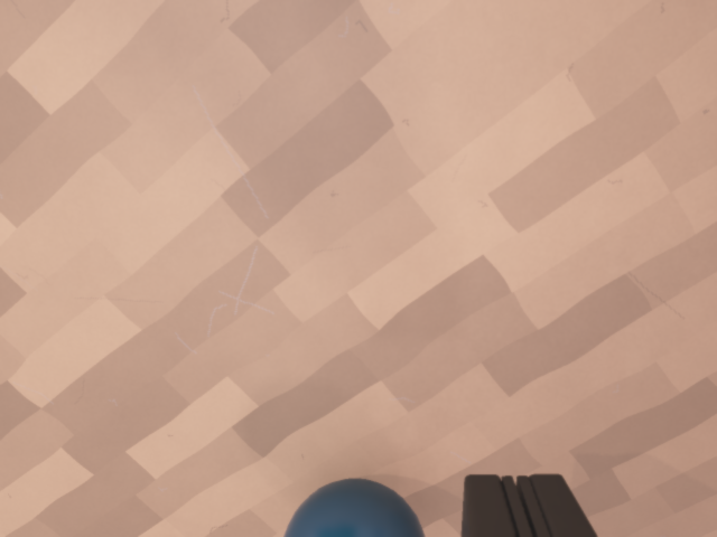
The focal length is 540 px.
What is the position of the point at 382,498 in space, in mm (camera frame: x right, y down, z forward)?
(6, 60, 140)

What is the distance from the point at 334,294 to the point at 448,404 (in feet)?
0.149

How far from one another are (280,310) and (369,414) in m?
0.040

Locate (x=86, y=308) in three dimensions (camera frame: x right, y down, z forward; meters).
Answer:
(-0.072, 0.011, 0.142)

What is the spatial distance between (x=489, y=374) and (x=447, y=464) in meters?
0.032

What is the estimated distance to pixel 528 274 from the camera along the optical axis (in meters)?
0.134

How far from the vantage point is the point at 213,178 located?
0.128 meters

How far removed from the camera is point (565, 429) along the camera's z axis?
0.493ft

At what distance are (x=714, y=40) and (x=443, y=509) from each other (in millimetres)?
140

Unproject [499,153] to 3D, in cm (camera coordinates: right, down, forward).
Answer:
(3.2, -2.6, 12.3)

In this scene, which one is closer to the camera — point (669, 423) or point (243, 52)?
point (243, 52)

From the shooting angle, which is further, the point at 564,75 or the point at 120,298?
the point at 120,298

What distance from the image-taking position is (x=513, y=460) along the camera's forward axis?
155 millimetres

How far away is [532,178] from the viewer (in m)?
0.125

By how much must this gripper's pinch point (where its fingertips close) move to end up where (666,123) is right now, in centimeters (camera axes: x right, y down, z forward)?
(3.6, -8.5, 0.5)

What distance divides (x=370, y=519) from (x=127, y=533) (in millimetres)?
89

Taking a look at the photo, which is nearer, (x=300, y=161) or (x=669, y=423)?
(x=300, y=161)

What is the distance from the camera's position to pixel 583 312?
13.7 cm

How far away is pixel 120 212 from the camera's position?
13.2cm

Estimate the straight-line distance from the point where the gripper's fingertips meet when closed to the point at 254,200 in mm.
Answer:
91

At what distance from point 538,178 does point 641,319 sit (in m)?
0.047

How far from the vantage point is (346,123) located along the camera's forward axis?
12.2 cm

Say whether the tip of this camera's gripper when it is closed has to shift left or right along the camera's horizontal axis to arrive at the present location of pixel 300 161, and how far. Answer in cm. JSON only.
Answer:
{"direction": "left", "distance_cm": 4.6}

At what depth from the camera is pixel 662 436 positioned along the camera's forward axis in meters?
0.150
